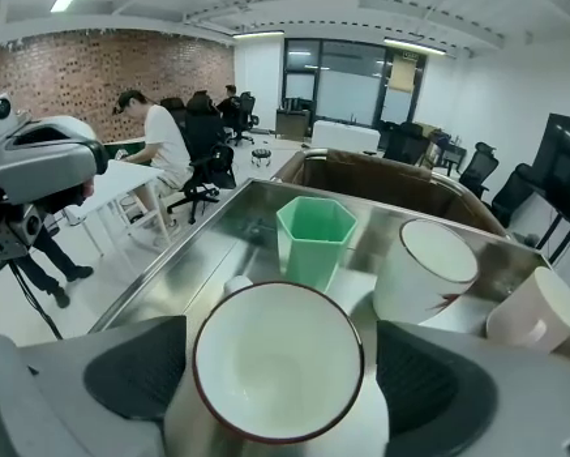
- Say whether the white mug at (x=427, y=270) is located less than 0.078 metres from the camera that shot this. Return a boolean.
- false
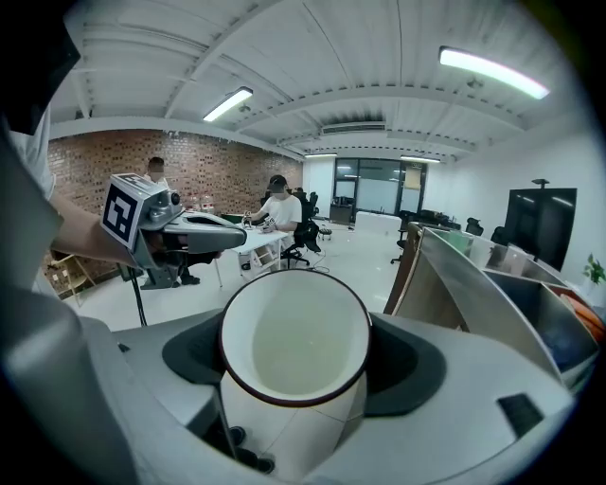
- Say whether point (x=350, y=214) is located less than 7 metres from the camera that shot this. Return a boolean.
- true
